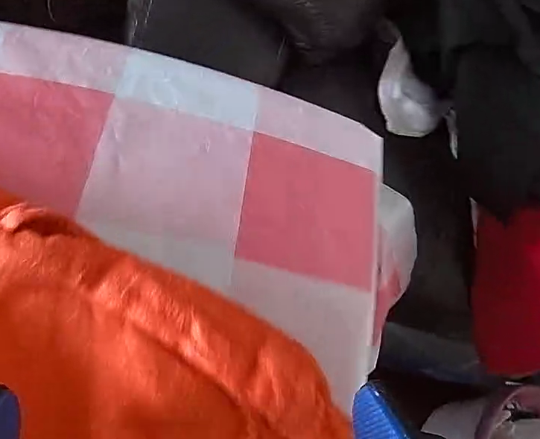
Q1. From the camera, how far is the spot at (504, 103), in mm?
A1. 335 millimeters.

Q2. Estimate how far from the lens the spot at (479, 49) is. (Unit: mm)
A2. 339 millimeters.

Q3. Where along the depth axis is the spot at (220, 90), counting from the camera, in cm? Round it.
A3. 19 centimeters.

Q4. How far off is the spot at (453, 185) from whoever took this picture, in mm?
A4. 395 millimeters.

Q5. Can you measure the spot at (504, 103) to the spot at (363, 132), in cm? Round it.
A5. 20 centimeters.

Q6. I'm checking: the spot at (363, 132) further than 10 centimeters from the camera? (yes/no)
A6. Yes.

